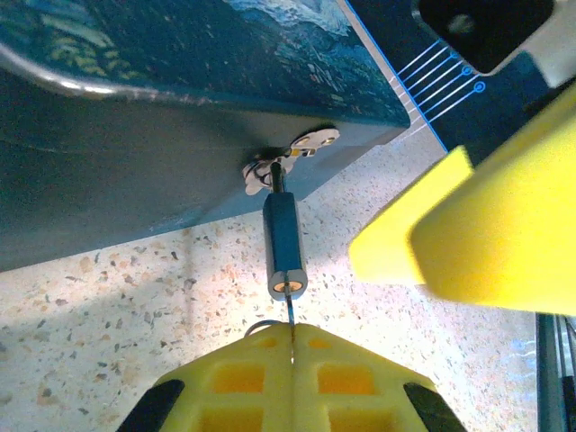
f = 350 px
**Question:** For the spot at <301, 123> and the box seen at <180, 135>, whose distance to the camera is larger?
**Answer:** the spot at <301, 123>

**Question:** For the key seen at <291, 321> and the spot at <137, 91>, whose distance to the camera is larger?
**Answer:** the key seen at <291, 321>

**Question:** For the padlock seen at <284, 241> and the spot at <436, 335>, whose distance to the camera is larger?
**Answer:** the spot at <436, 335>

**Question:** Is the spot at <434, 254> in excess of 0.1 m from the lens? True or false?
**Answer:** false

